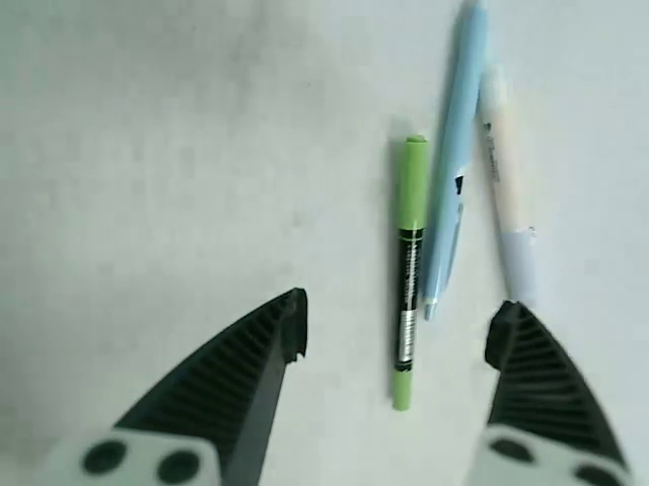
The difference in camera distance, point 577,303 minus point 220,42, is 0.038 m.
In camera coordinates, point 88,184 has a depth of 0.212 m.
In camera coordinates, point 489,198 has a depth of 0.222 m.
